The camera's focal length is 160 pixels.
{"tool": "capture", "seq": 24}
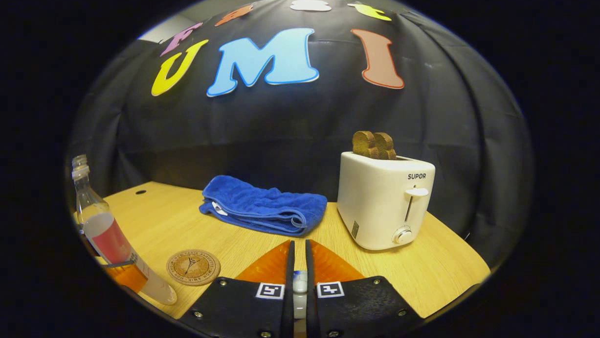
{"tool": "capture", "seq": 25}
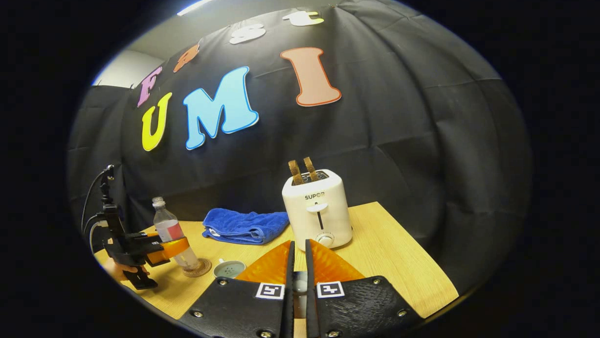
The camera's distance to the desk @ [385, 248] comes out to 9 inches.
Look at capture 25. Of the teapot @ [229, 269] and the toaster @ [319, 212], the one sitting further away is the toaster.
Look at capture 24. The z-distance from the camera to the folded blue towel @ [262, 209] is 13 inches.
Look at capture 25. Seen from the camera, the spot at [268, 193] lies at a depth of 21 inches.
